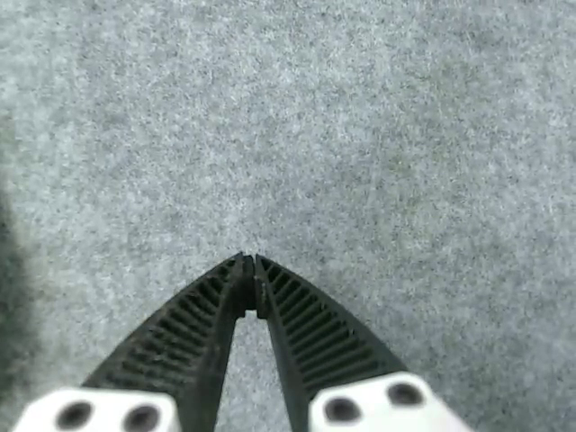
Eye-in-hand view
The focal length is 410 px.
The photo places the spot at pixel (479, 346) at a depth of 0.164 metres.
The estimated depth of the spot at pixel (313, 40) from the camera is 0.171 metres.
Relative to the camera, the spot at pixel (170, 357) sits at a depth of 0.089 metres.
